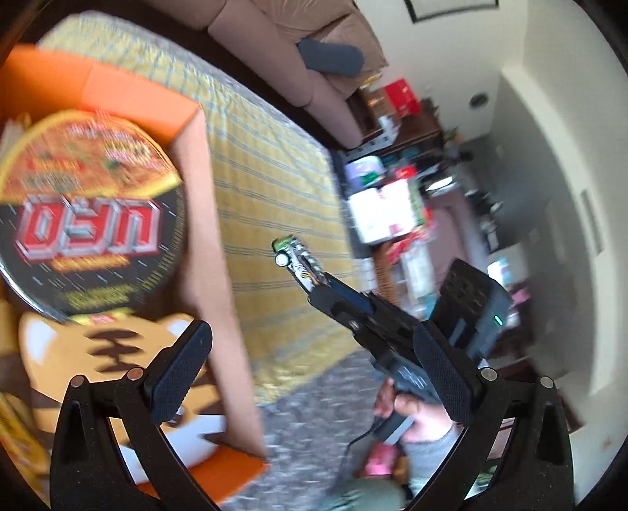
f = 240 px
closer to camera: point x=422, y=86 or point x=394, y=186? Point x=394, y=186
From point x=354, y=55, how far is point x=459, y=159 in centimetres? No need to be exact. 272 cm
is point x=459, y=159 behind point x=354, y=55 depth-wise Yes
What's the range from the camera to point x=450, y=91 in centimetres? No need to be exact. 197 cm
